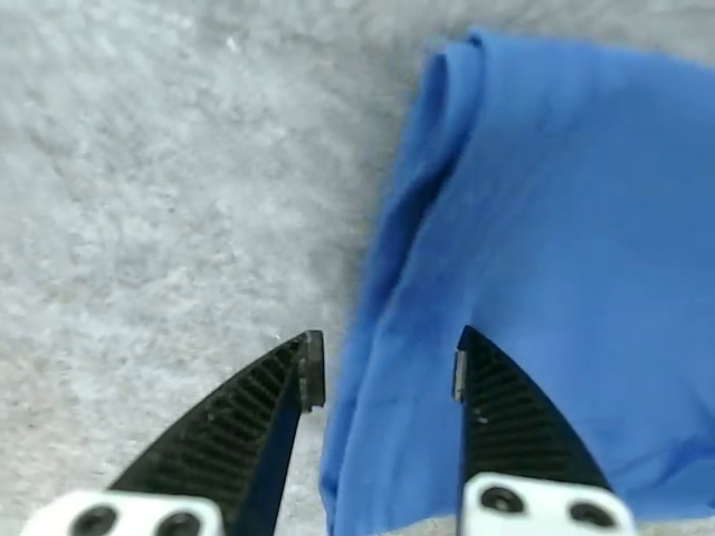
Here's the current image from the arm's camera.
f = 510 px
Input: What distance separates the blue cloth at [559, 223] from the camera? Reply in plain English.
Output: Looks like 0.113 meters.
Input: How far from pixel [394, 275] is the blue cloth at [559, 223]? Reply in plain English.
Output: approx 0.038 meters
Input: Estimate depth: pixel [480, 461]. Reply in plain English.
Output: The camera is 0.084 meters from pixel [480, 461].
